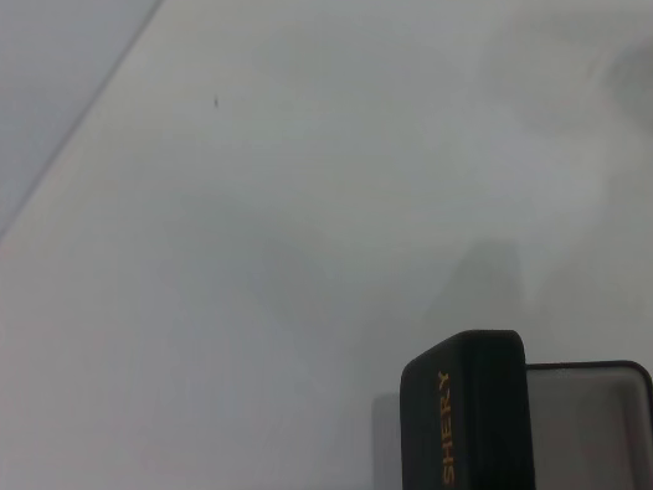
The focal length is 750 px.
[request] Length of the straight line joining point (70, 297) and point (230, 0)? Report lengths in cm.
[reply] 18.0
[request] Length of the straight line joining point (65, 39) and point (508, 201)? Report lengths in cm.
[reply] 24.3
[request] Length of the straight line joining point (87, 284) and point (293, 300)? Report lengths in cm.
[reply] 11.1
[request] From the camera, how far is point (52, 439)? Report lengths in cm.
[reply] 35.7
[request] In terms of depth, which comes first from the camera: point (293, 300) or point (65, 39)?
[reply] point (293, 300)
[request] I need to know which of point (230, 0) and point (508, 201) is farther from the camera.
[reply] point (230, 0)
